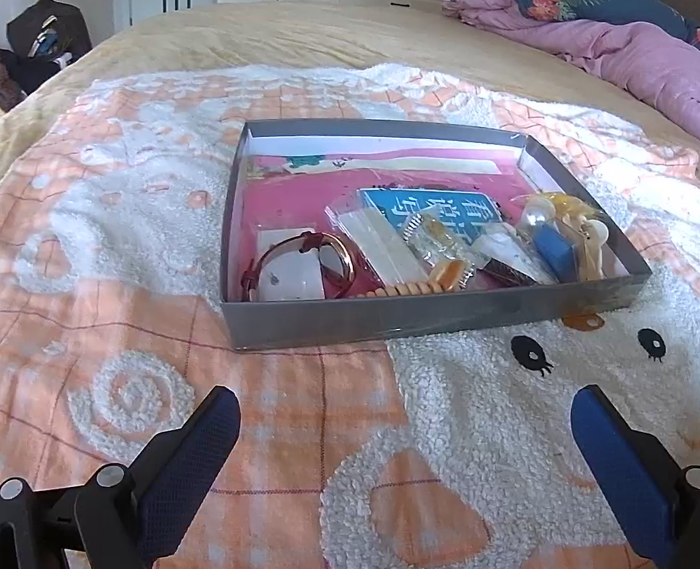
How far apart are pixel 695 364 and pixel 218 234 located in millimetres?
378

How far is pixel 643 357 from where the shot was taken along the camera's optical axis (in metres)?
0.233

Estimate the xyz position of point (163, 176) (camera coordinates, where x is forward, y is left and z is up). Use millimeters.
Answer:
(343, 176, 98)

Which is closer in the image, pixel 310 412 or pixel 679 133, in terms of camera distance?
pixel 310 412

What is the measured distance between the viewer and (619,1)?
86.0 centimetres

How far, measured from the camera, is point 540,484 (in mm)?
171

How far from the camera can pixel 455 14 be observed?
1415 mm

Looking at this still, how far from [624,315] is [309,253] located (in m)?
0.242

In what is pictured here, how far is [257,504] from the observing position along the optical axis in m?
0.161

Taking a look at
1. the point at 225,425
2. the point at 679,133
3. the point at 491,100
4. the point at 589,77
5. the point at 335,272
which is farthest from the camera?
the point at 589,77

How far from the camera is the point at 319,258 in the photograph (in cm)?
26.5

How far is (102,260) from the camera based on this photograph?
25.5 centimetres

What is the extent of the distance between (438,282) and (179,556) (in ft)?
0.670

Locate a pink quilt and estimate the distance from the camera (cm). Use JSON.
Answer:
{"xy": [634, 51], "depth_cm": 84.3}

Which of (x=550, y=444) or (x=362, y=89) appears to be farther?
(x=362, y=89)

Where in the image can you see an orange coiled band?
(403, 289)

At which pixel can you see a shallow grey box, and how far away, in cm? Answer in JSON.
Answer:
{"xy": [337, 321], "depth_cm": 21.7}

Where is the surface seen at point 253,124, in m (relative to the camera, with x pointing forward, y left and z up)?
(0.351, 0.092, 0.147)

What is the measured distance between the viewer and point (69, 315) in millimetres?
230

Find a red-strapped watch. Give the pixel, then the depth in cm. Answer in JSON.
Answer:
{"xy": [305, 262], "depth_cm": 26.1}

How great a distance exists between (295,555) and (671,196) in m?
0.582
